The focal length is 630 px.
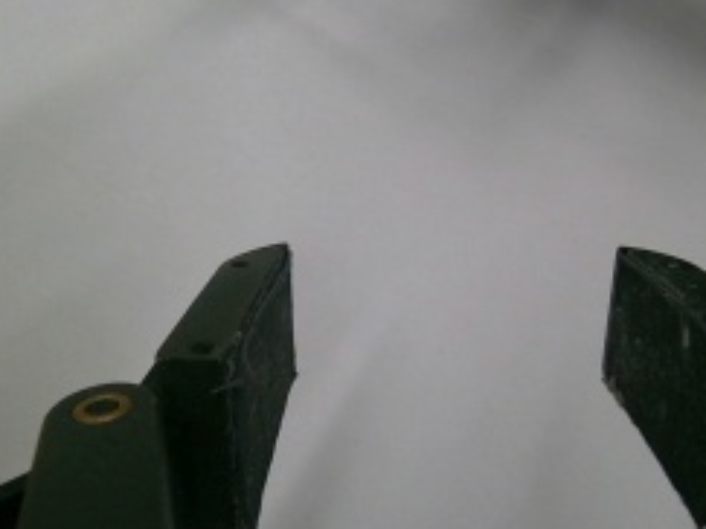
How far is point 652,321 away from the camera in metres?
0.089

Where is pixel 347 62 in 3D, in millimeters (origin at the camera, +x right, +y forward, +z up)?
(-2, 246, 78)

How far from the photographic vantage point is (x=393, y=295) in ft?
0.653

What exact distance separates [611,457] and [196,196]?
15.2 centimetres

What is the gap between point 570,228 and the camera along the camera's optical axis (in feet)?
0.750

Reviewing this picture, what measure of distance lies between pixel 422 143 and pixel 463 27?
0.237ft

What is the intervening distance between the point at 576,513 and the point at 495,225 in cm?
9.8

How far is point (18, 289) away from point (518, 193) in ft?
0.542

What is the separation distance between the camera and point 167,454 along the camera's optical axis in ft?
0.219

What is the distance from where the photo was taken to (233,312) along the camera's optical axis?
84mm

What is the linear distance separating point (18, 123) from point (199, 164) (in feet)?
0.180

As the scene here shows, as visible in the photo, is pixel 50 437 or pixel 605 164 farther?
pixel 605 164

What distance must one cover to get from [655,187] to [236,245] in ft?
0.552

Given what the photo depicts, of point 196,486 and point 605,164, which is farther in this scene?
point 605,164

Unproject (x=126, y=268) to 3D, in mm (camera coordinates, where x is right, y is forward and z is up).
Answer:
(-65, 185, -1)

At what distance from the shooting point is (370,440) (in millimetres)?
174

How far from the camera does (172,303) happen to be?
7.18 inches

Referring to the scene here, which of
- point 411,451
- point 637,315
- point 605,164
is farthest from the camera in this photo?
point 605,164

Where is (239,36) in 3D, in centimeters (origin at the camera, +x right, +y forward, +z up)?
(-4.2, 24.0, 8.5)

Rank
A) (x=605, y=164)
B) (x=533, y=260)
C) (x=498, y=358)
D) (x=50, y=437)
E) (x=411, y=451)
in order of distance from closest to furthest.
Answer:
(x=50, y=437) < (x=411, y=451) < (x=498, y=358) < (x=533, y=260) < (x=605, y=164)

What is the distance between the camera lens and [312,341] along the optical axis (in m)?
0.186

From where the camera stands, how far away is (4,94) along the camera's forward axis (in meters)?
0.206
